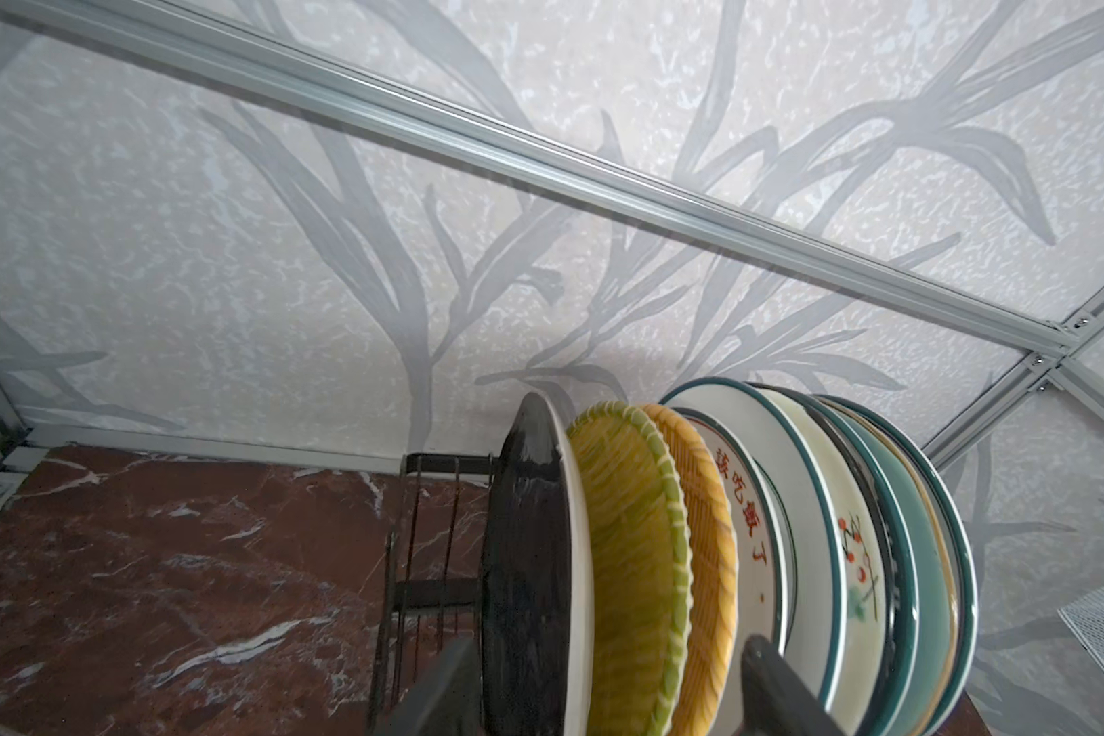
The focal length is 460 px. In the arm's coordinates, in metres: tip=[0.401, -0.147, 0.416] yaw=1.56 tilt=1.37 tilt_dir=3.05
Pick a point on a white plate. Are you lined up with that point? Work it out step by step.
White plate: pixel (800, 478)
Going straight down, the gripper lands: below the image
Error right in the image ~ 0.098 m
Error up in the image ~ 0.096 m
Image right, in the arm's axes = (cos(yaw), sin(yaw)) = (cos(1.56), sin(1.56)) = (0.011, 1.000)
Image up, in the arm's axes = (-sin(yaw), cos(yaw)) = (-1.000, 0.011)
Move = error right * image right + error up * image up = 0.098 * (0.011, 1.000) + 0.096 * (-1.000, 0.011) = (-0.095, 0.099) m
Goal = tip + move = (0.401, -0.147) + (-0.095, 0.099) = (0.306, -0.048) m
Distance to move = sqrt((-0.095)**2 + 0.099**2) = 0.137 m
Lined up (within 0.02 m)? 0.137 >= 0.02, so no
